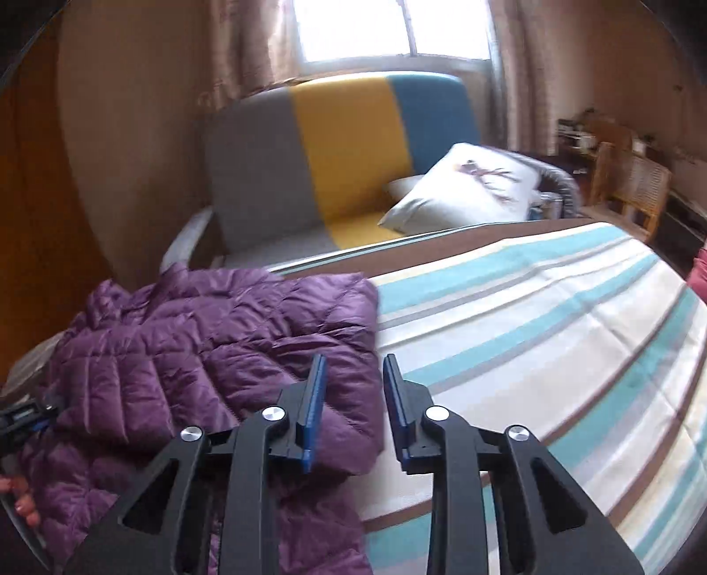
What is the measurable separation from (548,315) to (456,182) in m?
0.50

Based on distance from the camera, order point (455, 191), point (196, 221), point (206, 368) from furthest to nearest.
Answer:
point (196, 221) > point (455, 191) > point (206, 368)

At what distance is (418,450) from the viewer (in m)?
0.07

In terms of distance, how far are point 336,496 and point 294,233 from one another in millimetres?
867

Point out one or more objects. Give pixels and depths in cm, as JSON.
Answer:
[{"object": "striped bed", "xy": [553, 318], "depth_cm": 21.3}, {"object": "white cushion", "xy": [469, 190], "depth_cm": 58.5}]

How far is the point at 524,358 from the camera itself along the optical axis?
0.620ft

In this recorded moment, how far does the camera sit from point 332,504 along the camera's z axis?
4.42 inches

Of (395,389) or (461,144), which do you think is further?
(461,144)

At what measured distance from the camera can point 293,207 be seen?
88.8cm

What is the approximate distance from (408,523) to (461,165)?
0.78 meters

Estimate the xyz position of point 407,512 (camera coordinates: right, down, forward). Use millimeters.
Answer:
(31, 131, 122)

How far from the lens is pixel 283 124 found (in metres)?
0.77

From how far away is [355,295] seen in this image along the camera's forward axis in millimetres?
209

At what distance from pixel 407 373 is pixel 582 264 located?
0.30m

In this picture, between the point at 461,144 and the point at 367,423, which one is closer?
the point at 367,423

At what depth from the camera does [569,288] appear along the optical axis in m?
0.24

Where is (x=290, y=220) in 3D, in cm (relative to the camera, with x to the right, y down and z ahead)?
(-22.7, -26.3, 90.3)

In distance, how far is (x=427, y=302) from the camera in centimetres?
25.6
